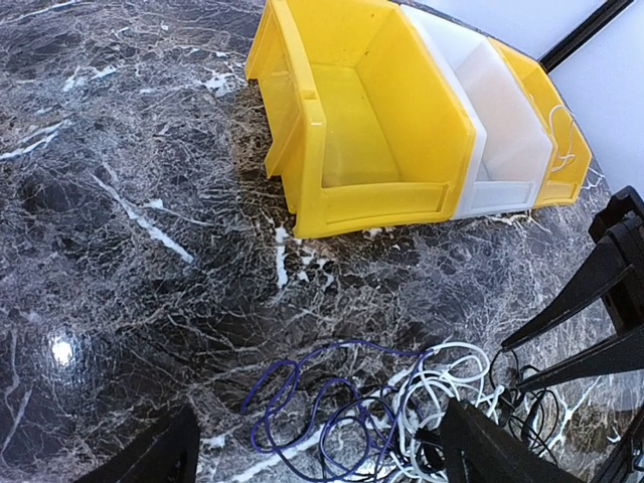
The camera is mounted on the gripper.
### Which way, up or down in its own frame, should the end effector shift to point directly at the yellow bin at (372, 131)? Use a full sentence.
For pointing at the yellow bin at (372, 131), the required vertical shift in the end effector's frame is up.

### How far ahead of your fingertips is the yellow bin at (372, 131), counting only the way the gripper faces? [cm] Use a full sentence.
To be level with the yellow bin at (372, 131), the gripper must still advance 22.4 cm.

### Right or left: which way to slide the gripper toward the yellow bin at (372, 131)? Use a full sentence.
To grasp the yellow bin at (372, 131), the jaws have to slide right.

